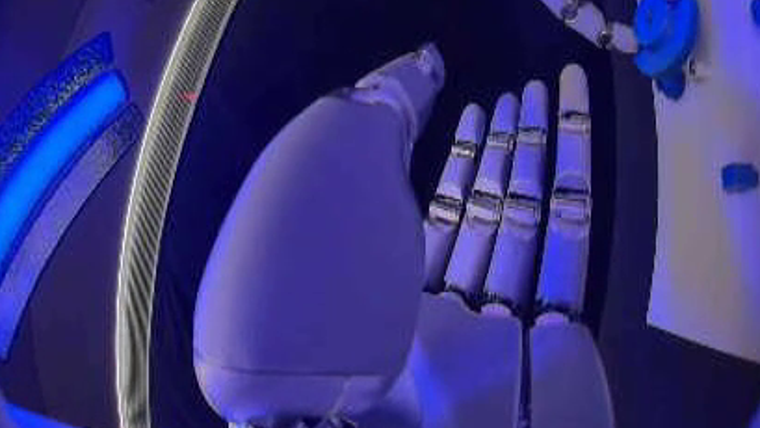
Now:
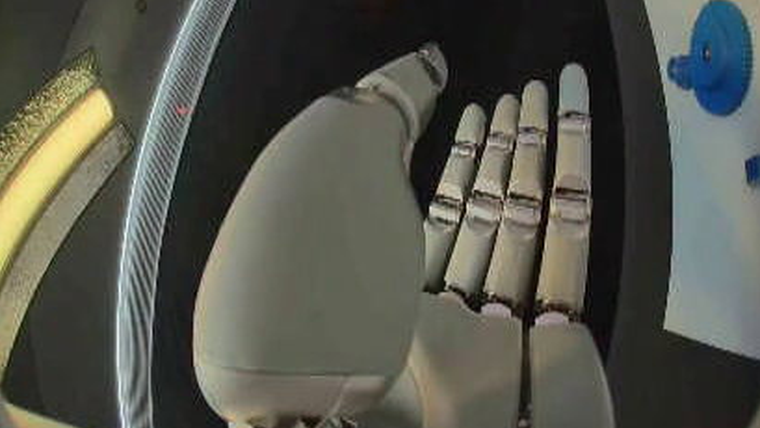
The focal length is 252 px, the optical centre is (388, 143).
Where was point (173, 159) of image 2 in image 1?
[175, 149]
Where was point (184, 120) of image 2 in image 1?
[188, 108]
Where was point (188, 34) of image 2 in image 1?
[194, 21]
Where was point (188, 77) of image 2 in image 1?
[193, 64]
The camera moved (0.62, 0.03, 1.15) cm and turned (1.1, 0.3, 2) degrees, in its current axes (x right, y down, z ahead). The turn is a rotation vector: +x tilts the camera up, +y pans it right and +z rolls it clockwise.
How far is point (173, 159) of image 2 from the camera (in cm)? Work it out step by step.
Match in image 1: (175, 149)
Lens distortion: too large to triangulate
Depth by eye ≈ 98.2 cm
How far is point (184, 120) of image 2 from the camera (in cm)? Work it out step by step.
Match in image 1: (188, 108)
Lens distortion: too large to triangulate
Depth by eye ≈ 101.5 cm
